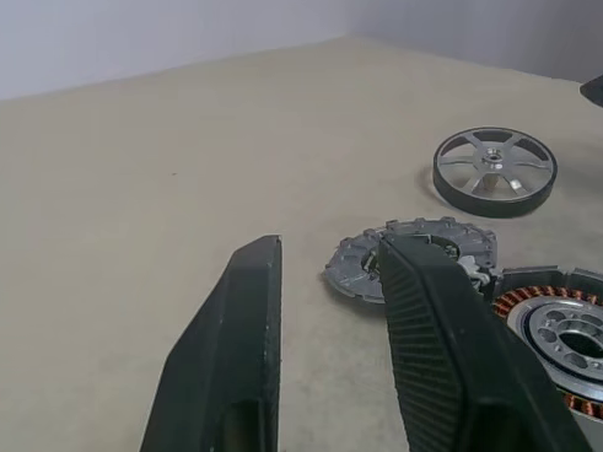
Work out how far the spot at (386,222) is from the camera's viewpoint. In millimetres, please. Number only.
299

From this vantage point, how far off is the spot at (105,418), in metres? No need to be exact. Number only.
0.17

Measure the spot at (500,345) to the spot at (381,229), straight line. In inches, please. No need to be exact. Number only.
9

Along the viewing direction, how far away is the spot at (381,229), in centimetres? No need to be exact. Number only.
29

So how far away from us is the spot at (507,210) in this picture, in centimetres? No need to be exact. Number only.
30

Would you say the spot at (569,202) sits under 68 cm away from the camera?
yes

